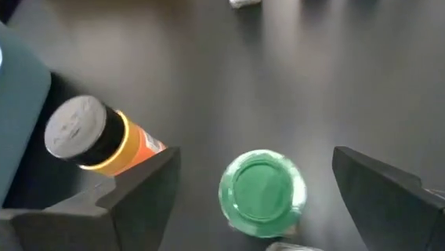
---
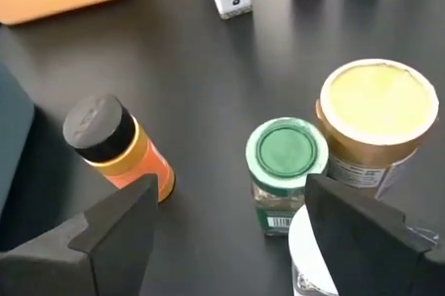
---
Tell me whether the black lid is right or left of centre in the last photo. left
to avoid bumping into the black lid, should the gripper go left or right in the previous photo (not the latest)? right
